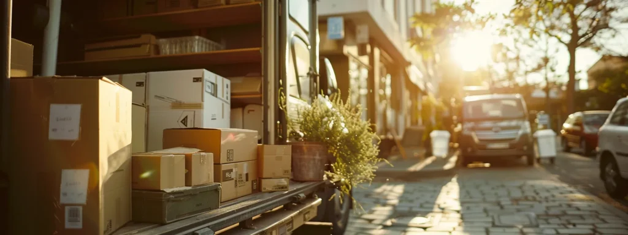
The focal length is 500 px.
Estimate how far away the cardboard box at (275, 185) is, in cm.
376.2
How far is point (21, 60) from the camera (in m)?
2.457
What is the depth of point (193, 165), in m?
2.764
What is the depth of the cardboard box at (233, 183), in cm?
338.1
